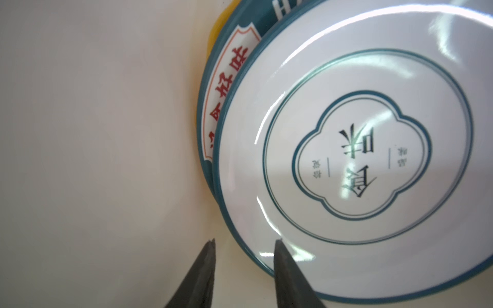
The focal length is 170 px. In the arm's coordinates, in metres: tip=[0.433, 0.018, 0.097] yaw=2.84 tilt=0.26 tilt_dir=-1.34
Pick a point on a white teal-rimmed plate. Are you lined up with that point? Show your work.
White teal-rimmed plate: at (360, 149)
Going straight down, the gripper lands at: (250, 214)
Offset right in the image ≈ 0.073 m
Offset up in the image ≈ 0.045 m
Image right, in the arm's axes = (cos(yaw), sin(yaw)) = (cos(2.84), sin(2.84)) = (-0.955, 0.297)
Image up, in the arm's axes = (-sin(yaw), cos(yaw)) = (-0.297, -0.955)
Move = offset right · image right + offset up · image up = 0.073 · (-0.955, 0.297) + 0.045 · (-0.297, -0.955) = (-0.083, -0.021) m
New position = tip + move = (0.433, 0.018) + (-0.083, -0.021) = (0.350, -0.003) m
Length of the move = √((-0.083)² + (-0.021)²) = 0.086 m
Lined up (within 0.02 m)? 0.086 ≥ 0.02, so no
